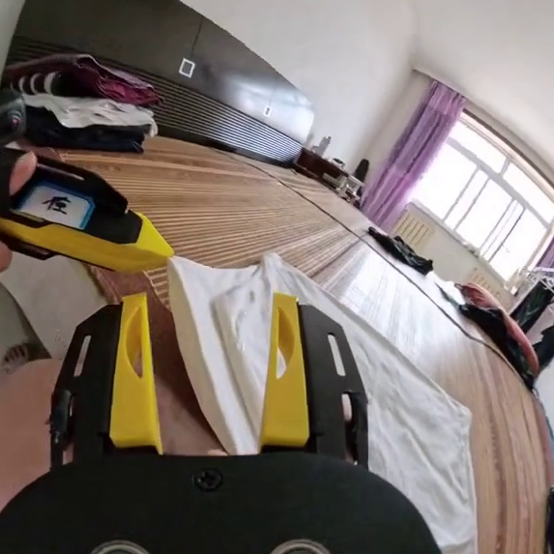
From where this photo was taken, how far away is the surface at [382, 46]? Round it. 2.75 meters.
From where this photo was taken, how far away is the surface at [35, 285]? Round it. 0.30 meters.
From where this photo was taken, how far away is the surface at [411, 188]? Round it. 4.39 meters.
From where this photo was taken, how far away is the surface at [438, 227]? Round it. 4.42 meters.
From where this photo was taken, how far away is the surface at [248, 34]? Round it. 1.40 meters.
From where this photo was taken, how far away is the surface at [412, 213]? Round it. 4.59 meters.
